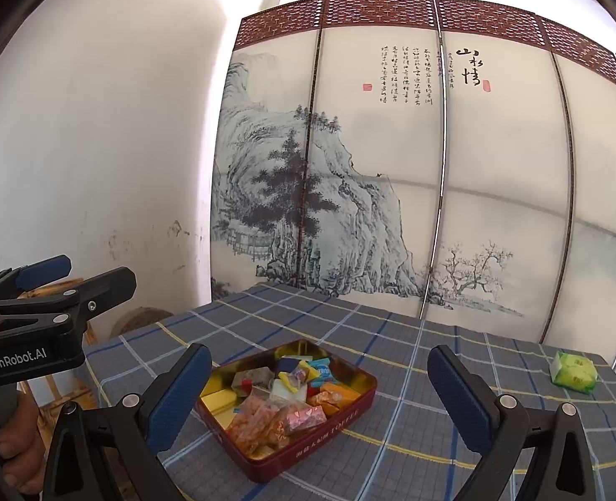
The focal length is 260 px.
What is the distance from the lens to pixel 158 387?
6.8 centimetres

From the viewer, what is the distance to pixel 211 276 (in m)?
1.23

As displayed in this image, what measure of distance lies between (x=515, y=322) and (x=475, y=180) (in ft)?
1.65

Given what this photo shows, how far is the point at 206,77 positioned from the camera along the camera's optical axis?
3.310 ft

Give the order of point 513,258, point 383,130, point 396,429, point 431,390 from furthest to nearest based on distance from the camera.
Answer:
point 383,130
point 513,258
point 431,390
point 396,429

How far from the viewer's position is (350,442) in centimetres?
26.9

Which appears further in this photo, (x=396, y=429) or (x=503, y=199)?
(x=503, y=199)

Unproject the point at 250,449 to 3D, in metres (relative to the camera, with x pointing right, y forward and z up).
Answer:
(-0.073, 0.236, -0.238)

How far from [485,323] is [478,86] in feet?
2.77

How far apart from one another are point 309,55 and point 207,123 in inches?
22.81

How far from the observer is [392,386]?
1.300 feet

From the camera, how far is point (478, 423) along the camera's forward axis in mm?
54

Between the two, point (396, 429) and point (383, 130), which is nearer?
point (396, 429)

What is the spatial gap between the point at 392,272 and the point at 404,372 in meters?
0.46

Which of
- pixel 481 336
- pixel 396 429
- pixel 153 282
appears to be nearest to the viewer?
pixel 396 429

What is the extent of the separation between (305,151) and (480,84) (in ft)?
2.37

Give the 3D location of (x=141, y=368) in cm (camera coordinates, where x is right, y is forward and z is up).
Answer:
(-30.6, 35.7, -20.6)

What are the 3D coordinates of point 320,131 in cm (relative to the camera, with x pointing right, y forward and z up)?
(4.3, 89.0, 44.7)

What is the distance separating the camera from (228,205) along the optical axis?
3.643ft

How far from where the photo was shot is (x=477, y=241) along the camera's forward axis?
708 mm

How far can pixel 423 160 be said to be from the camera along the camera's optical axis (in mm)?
764

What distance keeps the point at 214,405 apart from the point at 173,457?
0.383 ft

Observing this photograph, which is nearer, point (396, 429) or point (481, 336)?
point (396, 429)
